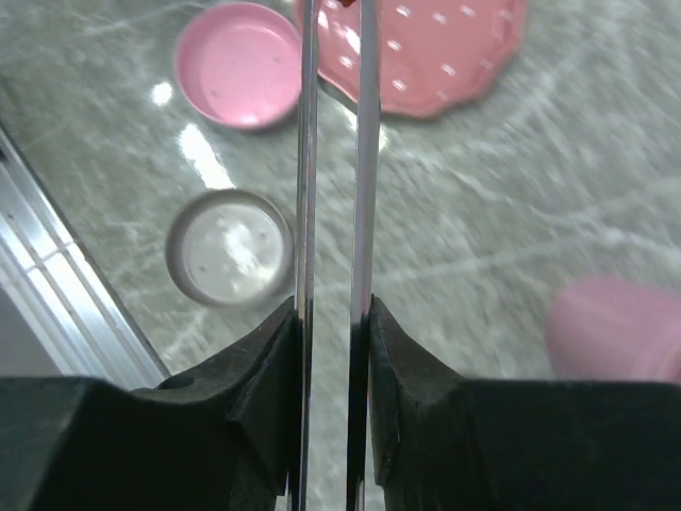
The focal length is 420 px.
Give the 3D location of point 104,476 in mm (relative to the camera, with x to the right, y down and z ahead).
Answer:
(-21, 19, 35)

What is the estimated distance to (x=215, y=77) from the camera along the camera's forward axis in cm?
37.5

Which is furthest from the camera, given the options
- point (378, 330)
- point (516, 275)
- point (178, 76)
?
point (516, 275)

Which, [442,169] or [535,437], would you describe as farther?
[442,169]

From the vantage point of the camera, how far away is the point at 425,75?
1.213 feet

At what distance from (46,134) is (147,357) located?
9.38 inches

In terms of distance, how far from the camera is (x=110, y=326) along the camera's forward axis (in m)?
0.41

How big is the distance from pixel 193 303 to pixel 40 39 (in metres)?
0.29

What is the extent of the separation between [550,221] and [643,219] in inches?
3.32

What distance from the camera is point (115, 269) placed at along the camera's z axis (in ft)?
1.35

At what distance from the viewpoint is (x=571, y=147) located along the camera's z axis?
0.38 m

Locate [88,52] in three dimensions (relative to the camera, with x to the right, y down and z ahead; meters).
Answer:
(-0.246, -0.190, 0.393)

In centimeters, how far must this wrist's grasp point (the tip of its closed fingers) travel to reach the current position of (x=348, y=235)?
24.9

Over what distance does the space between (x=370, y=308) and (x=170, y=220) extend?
332 millimetres

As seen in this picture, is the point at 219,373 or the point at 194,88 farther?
the point at 194,88

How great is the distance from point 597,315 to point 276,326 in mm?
306

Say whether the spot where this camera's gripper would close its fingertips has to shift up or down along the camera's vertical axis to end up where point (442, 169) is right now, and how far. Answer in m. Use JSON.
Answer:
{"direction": "up", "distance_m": 0.095}

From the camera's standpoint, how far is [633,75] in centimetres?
37.0

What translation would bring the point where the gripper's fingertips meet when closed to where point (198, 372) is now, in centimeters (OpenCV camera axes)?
(-2.4, 0.5, -6.7)

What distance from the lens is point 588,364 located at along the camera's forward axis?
31.7 cm

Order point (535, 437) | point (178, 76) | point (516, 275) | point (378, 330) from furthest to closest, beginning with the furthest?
point (516, 275) > point (178, 76) > point (378, 330) > point (535, 437)

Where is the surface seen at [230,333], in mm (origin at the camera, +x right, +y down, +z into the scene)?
(-116, 79, 411)

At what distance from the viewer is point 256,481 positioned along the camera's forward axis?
2.96 inches

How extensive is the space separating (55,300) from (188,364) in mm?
149

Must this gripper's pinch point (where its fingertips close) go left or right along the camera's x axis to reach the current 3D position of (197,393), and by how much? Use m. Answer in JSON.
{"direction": "left", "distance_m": 0.019}

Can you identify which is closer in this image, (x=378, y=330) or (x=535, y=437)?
(x=535, y=437)

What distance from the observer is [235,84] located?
14.80 inches
